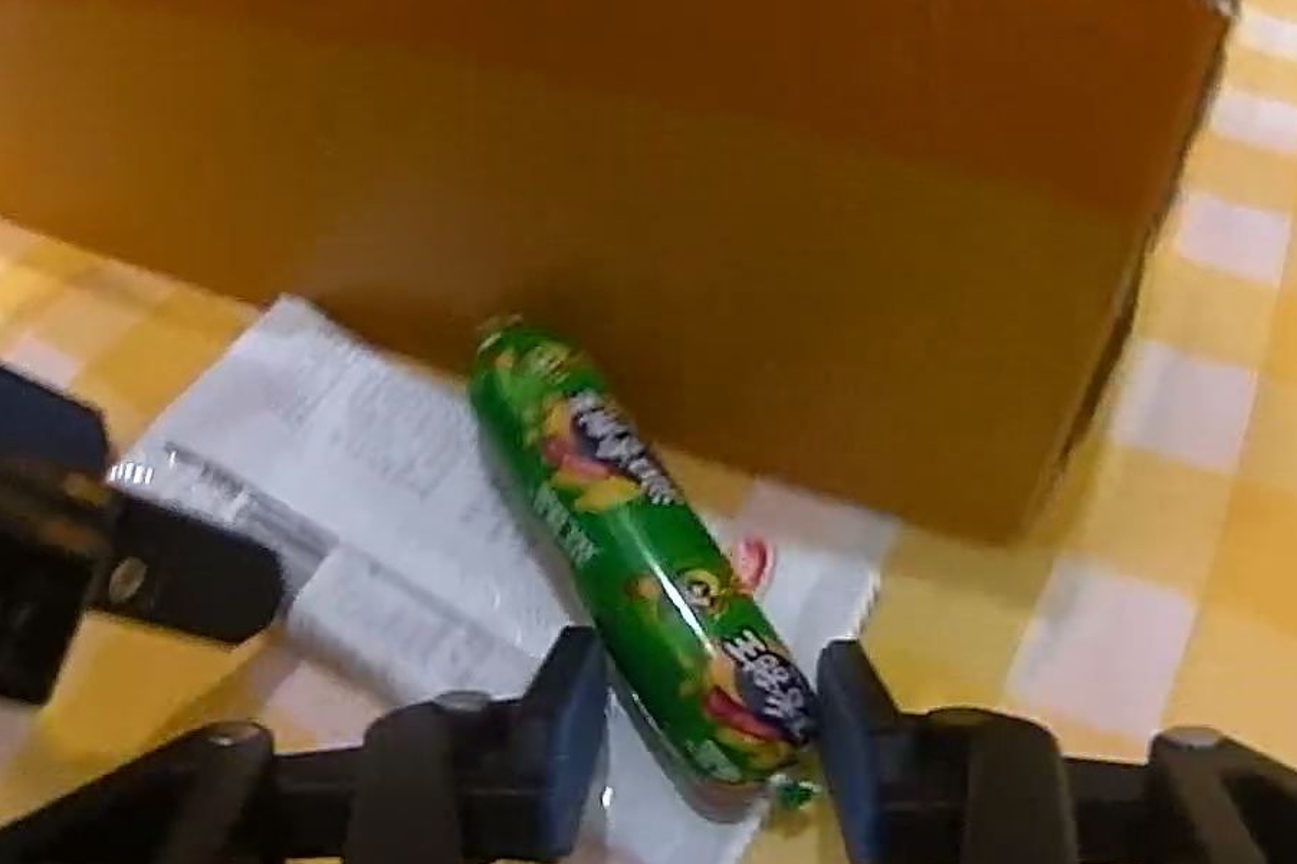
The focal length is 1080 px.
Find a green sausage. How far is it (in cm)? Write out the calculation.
Pixel: (653, 557)
Edge pixels: (577, 592), (697, 516)
Apparent size = sqrt((697 - 577)**2 + (592 - 516)**2) = 142 px
Real size ~ 1.9 cm
Depth = focal length * real size / apparent size = 1080 * 1.9 / 142 = 14.5 cm
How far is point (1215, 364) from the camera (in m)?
0.200
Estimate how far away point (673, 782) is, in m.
0.144
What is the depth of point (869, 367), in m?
0.143
